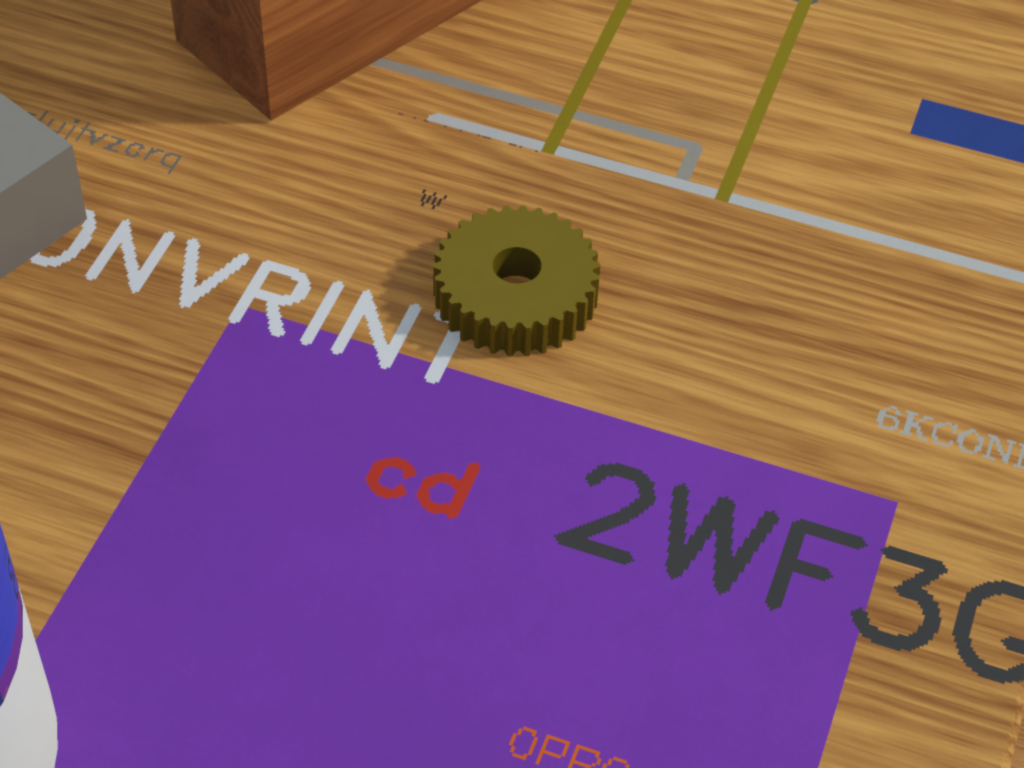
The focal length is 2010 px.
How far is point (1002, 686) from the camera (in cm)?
39.4
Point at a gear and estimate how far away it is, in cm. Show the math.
Position in the image: (516, 305)
Opposite edges: (434, 281), (598, 281)
Apparent size = 598 - 434 = 164 px
Actual size ≈ 3.6 cm
Distance = focal length · actual size / apparent size = 2010 · 3.6 / 164 = 44.1 cm
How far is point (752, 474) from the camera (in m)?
0.426
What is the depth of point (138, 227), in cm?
46.7
